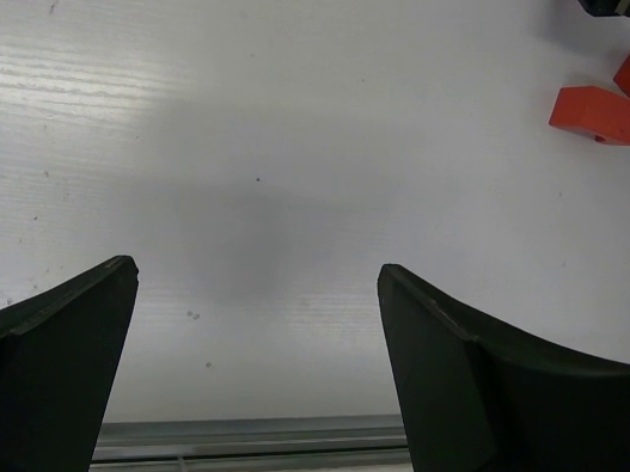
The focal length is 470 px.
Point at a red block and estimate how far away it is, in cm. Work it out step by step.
Pixel: (597, 111)
Opposite edges: (593, 136), (608, 90)
Apparent size = √((608 − 593)² + (136 − 90)²) = 48 px
Physical size ≈ 3.3 cm
Distance from the camera = focal length × physical size / apparent size = 470 × 3.3 / 48 = 32.3 cm
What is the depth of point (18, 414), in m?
0.08
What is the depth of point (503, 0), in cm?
33.3
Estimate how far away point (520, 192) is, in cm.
36.8
